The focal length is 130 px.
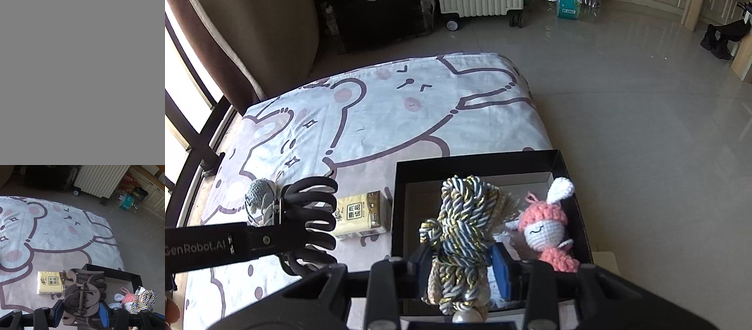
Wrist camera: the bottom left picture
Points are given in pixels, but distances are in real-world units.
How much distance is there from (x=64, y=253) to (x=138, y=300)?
0.257 meters

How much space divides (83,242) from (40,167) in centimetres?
76.1

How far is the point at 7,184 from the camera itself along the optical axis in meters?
0.854

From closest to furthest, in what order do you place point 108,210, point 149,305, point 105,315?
1. point 105,315
2. point 149,305
3. point 108,210

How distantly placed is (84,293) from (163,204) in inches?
85.37

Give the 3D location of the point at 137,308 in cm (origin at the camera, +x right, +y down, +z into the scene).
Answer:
(10.3, 10.9, 20.4)

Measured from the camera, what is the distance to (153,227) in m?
1.429

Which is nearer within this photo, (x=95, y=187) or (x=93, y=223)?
(x=93, y=223)

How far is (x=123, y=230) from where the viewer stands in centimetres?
102.0

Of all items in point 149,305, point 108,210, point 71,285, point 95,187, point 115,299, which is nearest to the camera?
point 71,285

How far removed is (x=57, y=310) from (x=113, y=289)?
1.022 feet

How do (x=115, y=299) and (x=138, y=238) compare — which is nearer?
(x=115, y=299)

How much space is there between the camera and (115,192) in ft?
4.404

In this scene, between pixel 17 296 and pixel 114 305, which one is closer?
pixel 17 296

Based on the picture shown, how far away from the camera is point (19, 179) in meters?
0.847

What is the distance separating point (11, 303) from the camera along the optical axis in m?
0.245

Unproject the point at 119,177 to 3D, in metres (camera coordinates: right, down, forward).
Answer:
(0.310, -0.610, 0.964)

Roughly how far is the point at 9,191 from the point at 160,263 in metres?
1.350

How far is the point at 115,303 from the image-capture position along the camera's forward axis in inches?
12.51

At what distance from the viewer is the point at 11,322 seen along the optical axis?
0.071 meters

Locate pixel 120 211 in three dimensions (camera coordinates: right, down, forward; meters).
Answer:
(0.385, -0.374, 1.247)

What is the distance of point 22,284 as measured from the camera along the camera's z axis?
0.285 metres

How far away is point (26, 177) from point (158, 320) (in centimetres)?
109.6
